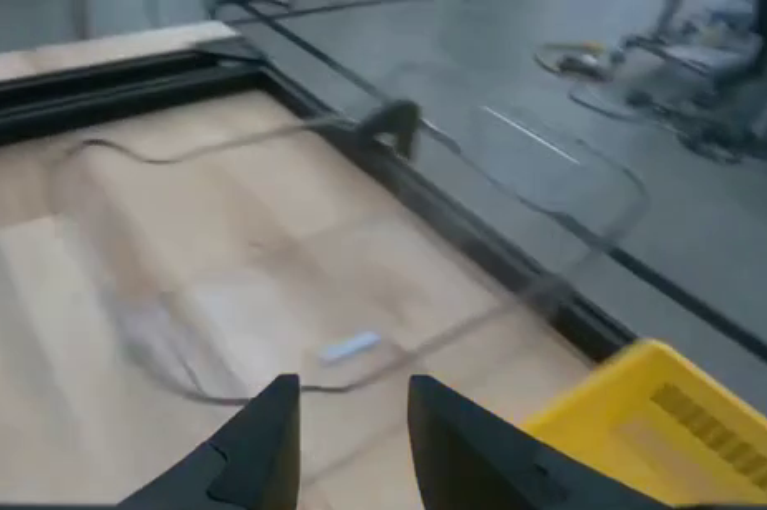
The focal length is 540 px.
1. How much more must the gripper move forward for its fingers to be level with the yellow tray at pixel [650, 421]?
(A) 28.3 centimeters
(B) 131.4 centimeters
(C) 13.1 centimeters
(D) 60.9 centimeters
C
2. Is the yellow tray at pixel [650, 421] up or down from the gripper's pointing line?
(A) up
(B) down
B
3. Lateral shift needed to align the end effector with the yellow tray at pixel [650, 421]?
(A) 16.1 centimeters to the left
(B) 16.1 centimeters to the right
B
